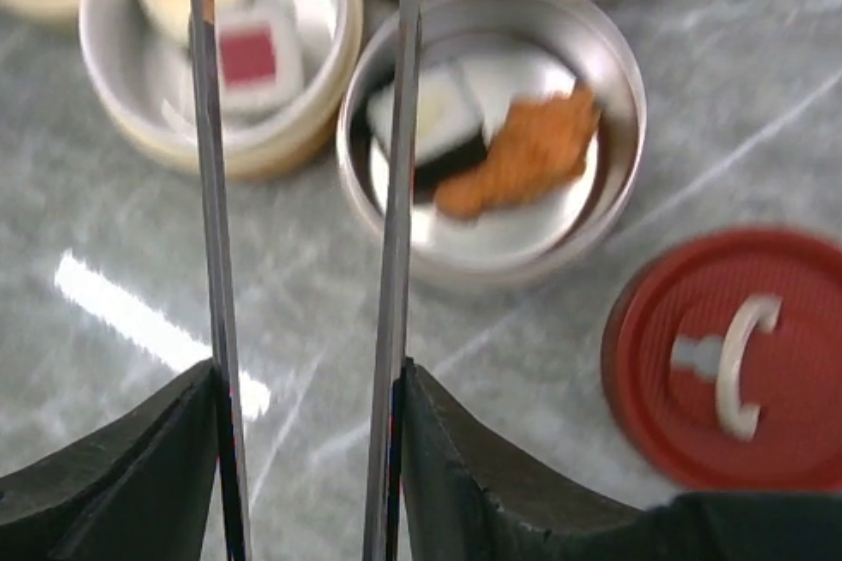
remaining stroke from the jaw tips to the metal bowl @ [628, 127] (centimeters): 13
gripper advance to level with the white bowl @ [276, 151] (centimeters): 14
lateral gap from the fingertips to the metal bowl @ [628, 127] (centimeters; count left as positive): -12
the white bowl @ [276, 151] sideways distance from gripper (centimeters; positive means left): 2
